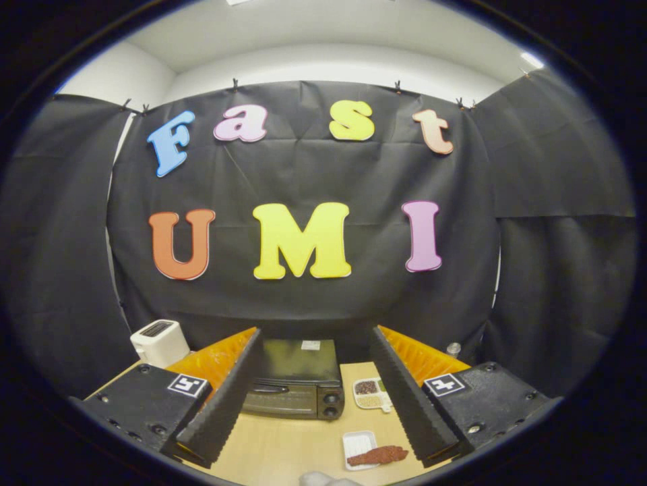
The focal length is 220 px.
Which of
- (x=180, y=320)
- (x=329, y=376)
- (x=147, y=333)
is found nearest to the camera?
(x=329, y=376)

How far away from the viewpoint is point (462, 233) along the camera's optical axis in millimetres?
766

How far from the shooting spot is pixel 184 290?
0.709m

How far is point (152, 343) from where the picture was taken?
1.451ft

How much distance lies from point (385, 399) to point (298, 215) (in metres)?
0.758

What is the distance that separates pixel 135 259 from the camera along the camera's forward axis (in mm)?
682

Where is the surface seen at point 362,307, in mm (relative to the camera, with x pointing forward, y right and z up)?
(754, 143, -269)

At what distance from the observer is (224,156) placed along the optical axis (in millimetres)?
749

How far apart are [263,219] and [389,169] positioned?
0.530 metres

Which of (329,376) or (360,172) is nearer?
(329,376)

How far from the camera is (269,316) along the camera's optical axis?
2.409ft

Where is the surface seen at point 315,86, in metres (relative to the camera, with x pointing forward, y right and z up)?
(0.756, -0.034, 0.845)

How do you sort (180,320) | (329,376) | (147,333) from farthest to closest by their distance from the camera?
1. (180,320)
2. (147,333)
3. (329,376)

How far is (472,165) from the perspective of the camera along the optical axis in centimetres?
75.9

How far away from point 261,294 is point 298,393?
473 mm

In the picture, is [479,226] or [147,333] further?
[479,226]

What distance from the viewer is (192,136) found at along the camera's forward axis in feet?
2.400

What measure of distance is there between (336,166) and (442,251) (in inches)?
22.05

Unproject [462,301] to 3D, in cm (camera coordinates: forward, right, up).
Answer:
(75.8, 60.0, -28.3)

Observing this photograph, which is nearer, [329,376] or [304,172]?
[329,376]

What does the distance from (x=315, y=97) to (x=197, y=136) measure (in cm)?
56.9

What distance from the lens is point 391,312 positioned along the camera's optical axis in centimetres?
76.0

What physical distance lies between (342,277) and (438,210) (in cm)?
48.3
